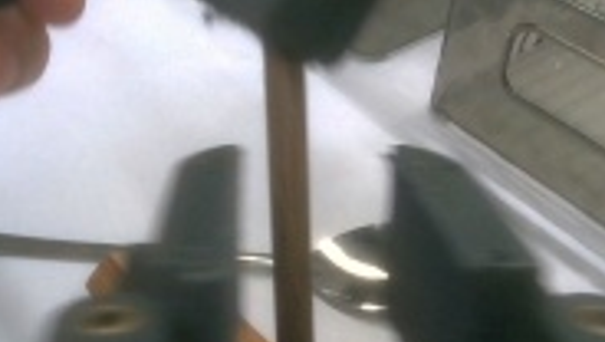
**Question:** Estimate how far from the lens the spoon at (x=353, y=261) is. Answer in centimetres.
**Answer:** Around 25.0 centimetres

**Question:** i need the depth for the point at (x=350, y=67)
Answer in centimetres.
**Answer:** Around 34.0 centimetres

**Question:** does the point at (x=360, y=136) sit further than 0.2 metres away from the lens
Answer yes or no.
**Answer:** Yes

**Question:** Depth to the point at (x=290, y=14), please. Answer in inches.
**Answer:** Around 3.8 inches

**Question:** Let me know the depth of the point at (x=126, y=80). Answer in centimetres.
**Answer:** Around 32.1 centimetres

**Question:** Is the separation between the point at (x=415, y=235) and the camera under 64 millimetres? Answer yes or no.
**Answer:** No

